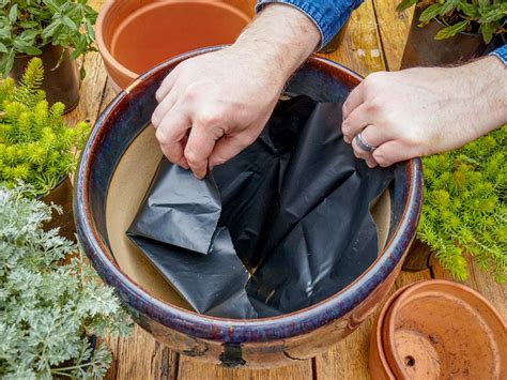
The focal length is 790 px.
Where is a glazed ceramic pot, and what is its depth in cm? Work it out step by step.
Pixel: (157, 302)
Edges: (77, 183), (385, 292)
Size in pixels = sqrt((385 - 77)^2 + (292 - 183)^2) = 327 px
True size: about 33.1 cm
Distance from the camera = focal length * true size / size in pixels = 790 * 33.1 / 327 = 80.0 cm
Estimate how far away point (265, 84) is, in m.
0.860
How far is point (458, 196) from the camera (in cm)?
108.7
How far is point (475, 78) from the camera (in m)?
0.898
